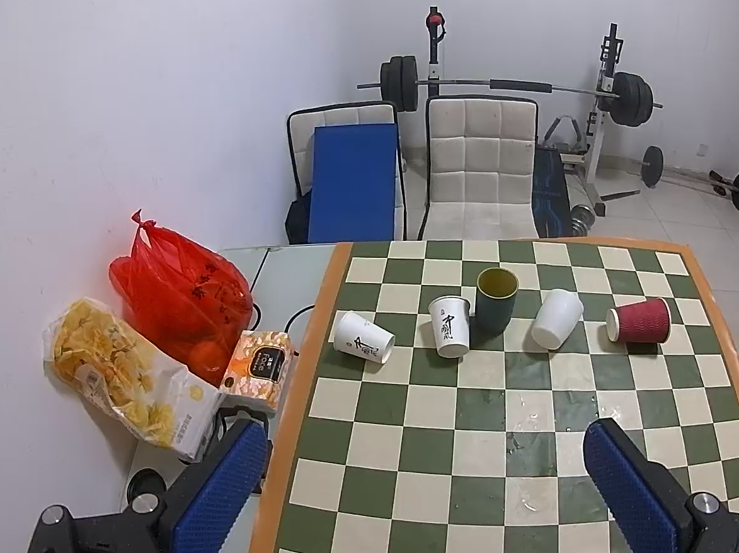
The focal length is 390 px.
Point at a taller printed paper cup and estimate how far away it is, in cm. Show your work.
Position in the image: (450, 312)
Opposite edges: (449, 296), (449, 358)
Span in the image = 358 - 296 = 62 px
True span ~ 11.0 cm
Distance = focal length * true span / span in the image = 390 * 11.0 / 62 = 69.2 cm
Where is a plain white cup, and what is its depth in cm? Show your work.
Position in the image: (562, 309)
Opposite edges: (544, 347), (571, 291)
Span in the image = sqrt((571 - 544)**2 + (347 - 291)**2) = 62 px
True span ~ 11.5 cm
Distance = focal length * true span / span in the image = 390 * 11.5 / 62 = 72.3 cm
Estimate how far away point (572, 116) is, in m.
2.240
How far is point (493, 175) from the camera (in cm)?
143.5
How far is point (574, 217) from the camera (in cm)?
199.8
